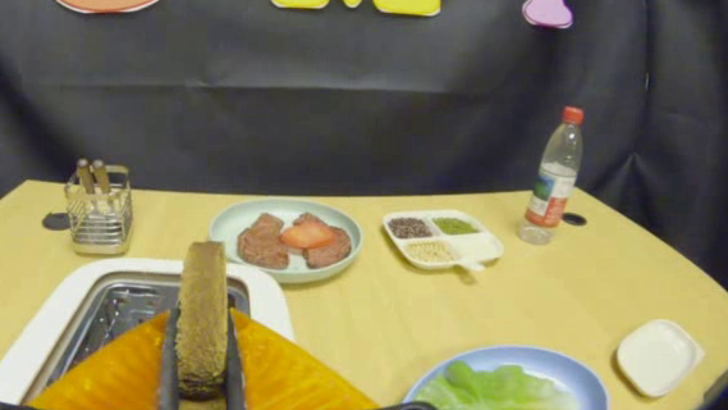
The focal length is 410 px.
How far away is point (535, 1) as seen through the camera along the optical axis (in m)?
0.812

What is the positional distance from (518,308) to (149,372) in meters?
0.474

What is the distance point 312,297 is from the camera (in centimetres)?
46.8

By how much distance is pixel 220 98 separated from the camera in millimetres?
712

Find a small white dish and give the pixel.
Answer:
(658,356)

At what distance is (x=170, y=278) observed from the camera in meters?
0.201

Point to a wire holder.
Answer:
(100,208)

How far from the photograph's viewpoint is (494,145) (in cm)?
93.6

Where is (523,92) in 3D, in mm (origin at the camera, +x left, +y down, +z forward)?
(-402, -271, 902)

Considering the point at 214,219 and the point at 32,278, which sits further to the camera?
the point at 214,219

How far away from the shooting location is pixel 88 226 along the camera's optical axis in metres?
0.429

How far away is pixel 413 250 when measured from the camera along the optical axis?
22.57 inches

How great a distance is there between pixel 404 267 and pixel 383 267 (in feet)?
0.103

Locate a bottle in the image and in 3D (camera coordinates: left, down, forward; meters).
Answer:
(554, 176), at (-0.307, -0.033, 0.597)

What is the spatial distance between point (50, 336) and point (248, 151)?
682 mm

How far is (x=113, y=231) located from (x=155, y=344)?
41.5 centimetres

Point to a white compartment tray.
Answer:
[443,238]

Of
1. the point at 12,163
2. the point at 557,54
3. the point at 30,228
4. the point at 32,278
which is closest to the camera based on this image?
the point at 32,278

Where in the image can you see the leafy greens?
[499, 406]

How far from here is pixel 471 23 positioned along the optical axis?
0.797 m

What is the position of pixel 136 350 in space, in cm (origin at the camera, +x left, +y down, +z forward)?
(6.3, 5.4, 10.5)

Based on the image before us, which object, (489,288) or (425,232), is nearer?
(489,288)

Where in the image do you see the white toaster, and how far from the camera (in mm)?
(54, 323), 135 mm
